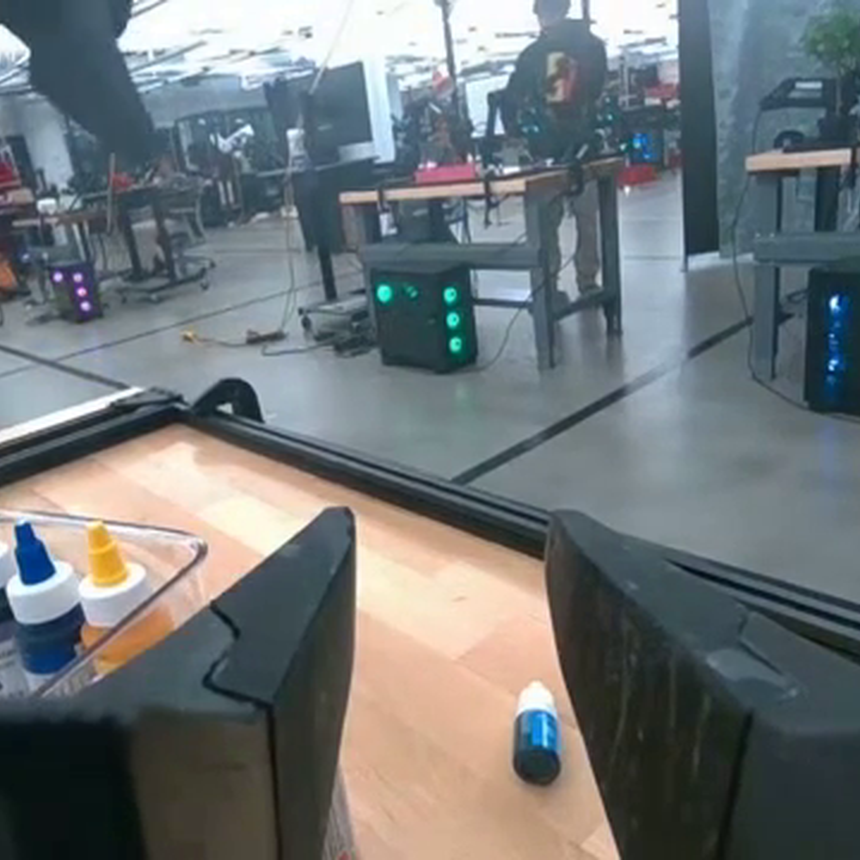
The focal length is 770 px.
1. If the small bottle at <536, 729> were moved to the opposite side of the gripper, would it then be to the right of the gripper from the camera's view?
no
2. Asked which side of the small bottle at <536, 729> the blue bottle at <44, 588> is on, which answer would be a lie, left or right?
right
3. To drag a selection box from the center of the small bottle at <536, 729> to the center of the blue bottle at <44, 588> in top-origin pixel coordinates, would the y displacement be positive or negative?
negative
